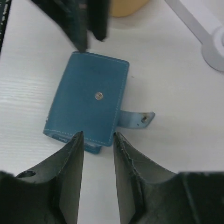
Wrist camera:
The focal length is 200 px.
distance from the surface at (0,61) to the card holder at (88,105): 13.0 cm.
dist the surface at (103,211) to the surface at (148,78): 17.2 cm.
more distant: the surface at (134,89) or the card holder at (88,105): The surface at (134,89).
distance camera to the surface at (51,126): 21.4 cm.
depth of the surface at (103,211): 21.9 cm.
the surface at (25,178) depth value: 6.6 cm.
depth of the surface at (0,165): 21.5 cm.
